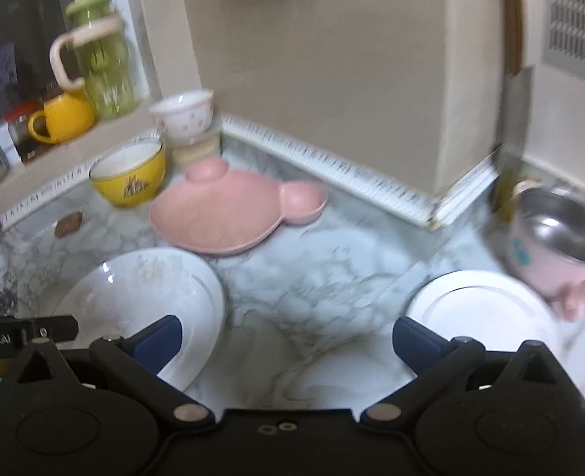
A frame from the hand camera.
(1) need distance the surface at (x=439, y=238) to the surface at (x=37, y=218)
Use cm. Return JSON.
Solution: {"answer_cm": 61.7}
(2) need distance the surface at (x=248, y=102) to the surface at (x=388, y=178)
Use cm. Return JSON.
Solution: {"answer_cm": 25.9}
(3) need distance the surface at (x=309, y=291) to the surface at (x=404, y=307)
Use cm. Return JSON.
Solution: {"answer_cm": 9.6}
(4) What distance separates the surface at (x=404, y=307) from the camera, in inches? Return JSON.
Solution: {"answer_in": 11.4}
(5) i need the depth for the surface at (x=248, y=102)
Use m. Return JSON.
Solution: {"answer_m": 0.456}
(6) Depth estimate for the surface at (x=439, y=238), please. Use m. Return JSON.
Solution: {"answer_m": 0.290}
